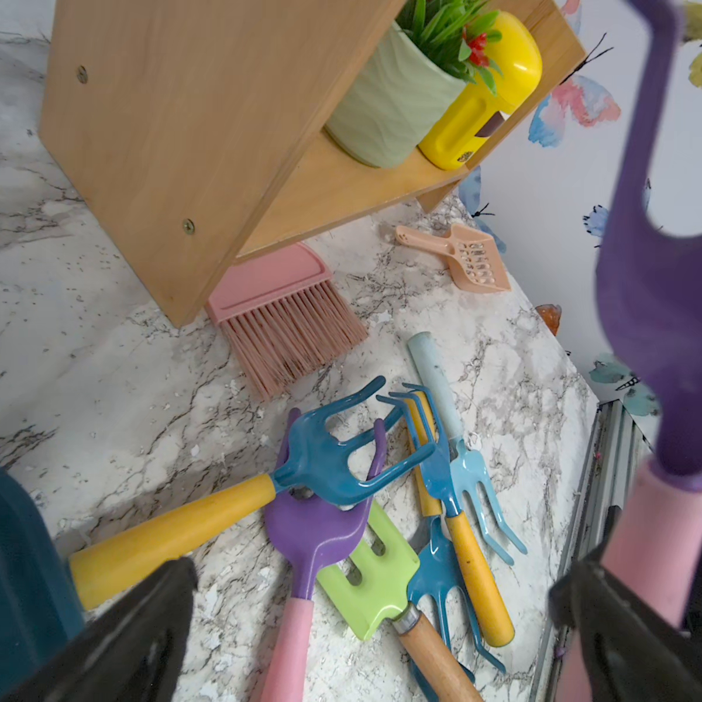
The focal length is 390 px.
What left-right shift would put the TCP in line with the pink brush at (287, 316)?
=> 7.5 centimetres to the left
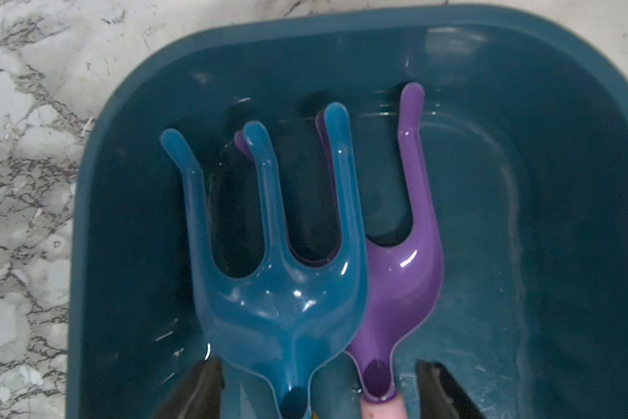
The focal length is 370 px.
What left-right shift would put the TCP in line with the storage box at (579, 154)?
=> 7.9 centimetres to the right
